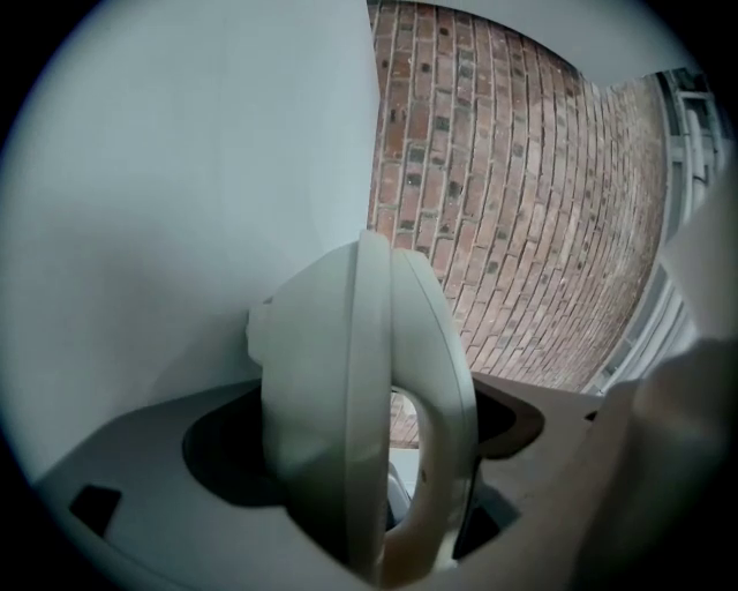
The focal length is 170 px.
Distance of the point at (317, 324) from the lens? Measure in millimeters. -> 65 mm
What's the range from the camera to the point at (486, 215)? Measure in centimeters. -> 41.0 cm
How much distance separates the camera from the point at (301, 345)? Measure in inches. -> 2.5 in
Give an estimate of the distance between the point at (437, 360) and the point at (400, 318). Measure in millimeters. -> 22 mm
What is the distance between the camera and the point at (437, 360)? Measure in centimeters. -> 6.0 cm
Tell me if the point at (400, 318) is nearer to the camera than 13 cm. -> Yes
